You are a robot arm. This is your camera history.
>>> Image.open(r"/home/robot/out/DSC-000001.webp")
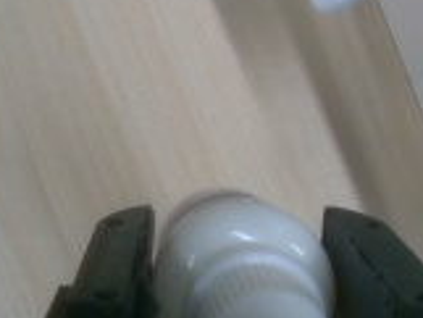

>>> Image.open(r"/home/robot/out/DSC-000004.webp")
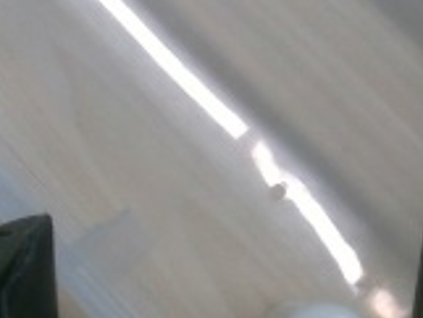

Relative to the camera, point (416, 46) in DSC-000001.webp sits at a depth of 21 centimeters.
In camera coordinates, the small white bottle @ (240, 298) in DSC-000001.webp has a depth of 8 centimeters.
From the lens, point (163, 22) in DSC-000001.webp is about 22 centimeters away.
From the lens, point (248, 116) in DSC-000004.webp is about 25 centimeters away.
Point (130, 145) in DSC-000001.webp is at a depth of 21 centimeters.
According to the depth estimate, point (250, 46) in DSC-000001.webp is 22 centimeters from the camera.
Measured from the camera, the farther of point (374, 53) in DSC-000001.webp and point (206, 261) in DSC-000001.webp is point (374, 53) in DSC-000001.webp.
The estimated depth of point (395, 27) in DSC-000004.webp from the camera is 26 centimeters.
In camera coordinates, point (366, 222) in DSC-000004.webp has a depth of 24 centimeters.
